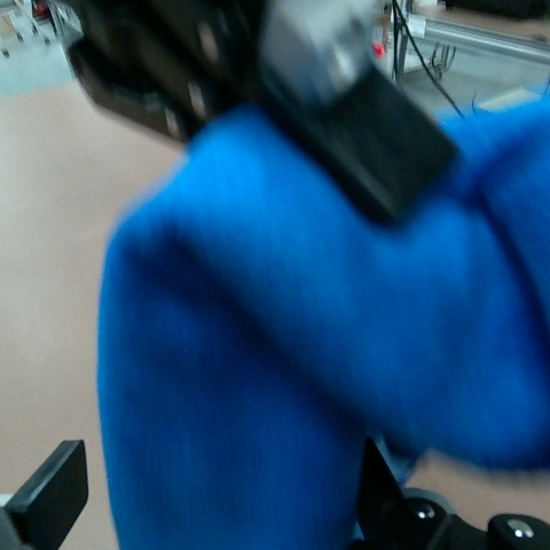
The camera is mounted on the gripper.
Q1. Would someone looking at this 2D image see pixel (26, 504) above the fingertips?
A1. No

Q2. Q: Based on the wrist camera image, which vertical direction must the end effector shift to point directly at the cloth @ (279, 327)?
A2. Up

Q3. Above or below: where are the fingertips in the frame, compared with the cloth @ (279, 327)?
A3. Below

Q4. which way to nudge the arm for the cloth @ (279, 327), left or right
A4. Right

